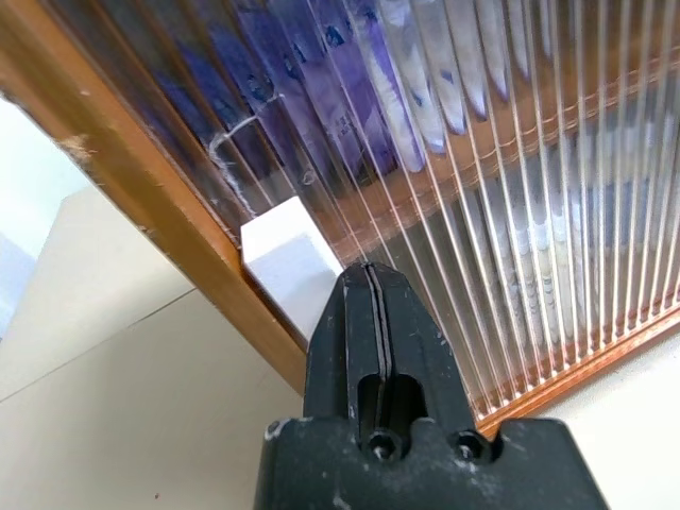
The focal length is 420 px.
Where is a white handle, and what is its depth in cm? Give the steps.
Position in the image: (289, 266)
Endpoints: (264, 289), (329, 248)
Size in the image = sqrt((329 - 264)^2 + (289 - 248)^2) = 77 px
Real size: about 1.8 cm
Distance = focal length * real size / size in the image = 420 * 1.8 / 77 = 9.8 cm
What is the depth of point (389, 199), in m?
0.114
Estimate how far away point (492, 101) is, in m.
0.109
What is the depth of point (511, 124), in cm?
11.2
